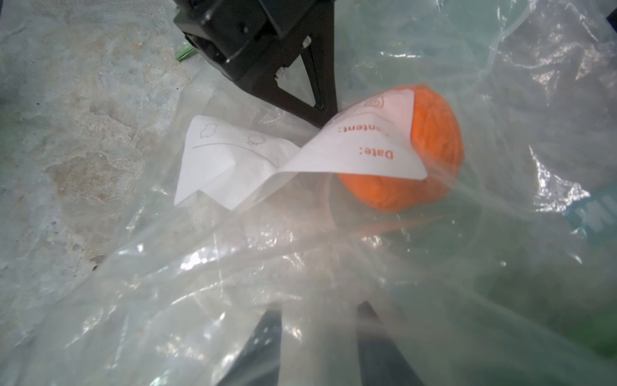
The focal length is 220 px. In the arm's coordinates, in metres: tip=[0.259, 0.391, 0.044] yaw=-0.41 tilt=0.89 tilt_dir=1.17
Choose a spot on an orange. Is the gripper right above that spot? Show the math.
Orange: pixel (435, 119)
Where the gripper would land: (315, 309)
Gap right in the picture ~ 0.055 m
Gap up in the picture ~ 0.076 m
Picture right, in the arm's axes = (cos(yaw), sin(yaw)) = (cos(-0.41), sin(-0.41)) = (0.917, -0.399)
Picture up, in the arm's axes = (-sin(yaw), cos(yaw)) = (0.399, 0.917)
Move = gap right * picture right + gap up * picture up = 0.055 * (0.917, -0.399) + 0.076 * (0.399, 0.917) = (0.081, 0.048) m
Goal = tip + move = (0.259, 0.391) + (0.081, 0.048) = (0.340, 0.439) m
Distance to move = sqrt(0.081**2 + 0.048**2) = 0.094 m
Lined up (within 0.02 m)? 0.094 >= 0.02, so no
